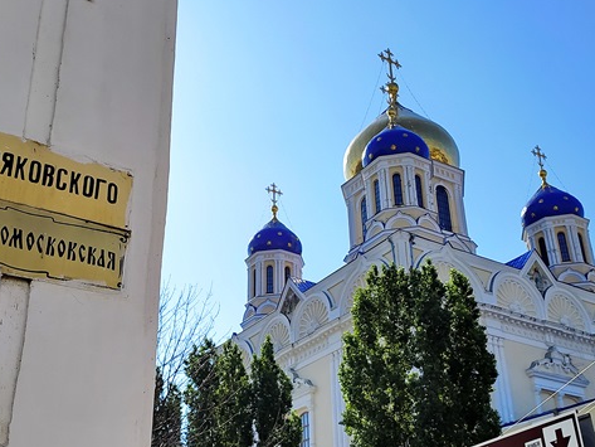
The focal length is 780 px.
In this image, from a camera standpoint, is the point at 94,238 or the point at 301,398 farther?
the point at 301,398

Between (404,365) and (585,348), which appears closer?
(404,365)

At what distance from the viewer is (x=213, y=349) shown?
41.4ft

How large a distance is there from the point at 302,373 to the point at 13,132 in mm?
22448

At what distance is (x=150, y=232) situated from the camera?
2263mm

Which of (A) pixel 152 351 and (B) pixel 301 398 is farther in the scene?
(B) pixel 301 398

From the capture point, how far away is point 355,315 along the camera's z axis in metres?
16.7

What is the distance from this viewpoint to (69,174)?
216cm

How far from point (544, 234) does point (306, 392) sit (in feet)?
38.9

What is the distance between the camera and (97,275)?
6.86 ft

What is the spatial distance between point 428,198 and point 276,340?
6980 millimetres

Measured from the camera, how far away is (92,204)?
7.11 feet

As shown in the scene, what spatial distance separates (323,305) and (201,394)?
41.4 feet

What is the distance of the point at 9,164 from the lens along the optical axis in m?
2.07

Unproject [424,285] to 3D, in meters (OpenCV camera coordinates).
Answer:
(2.59, 1.27, 16.00)

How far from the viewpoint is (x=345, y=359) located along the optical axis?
1639 cm

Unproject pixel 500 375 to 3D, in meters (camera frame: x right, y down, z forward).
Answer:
(5.46, 4.12, 21.09)

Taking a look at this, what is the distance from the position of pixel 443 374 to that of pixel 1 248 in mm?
13441

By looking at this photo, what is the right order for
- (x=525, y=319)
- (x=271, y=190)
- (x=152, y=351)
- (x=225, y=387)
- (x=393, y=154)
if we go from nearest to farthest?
1. (x=152, y=351)
2. (x=225, y=387)
3. (x=525, y=319)
4. (x=393, y=154)
5. (x=271, y=190)

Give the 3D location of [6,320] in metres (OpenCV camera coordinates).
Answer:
(-0.73, 0.24, 1.91)

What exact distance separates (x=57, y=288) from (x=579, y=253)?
2872cm

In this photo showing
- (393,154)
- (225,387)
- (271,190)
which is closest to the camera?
(225,387)

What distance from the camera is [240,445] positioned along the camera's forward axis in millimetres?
15606
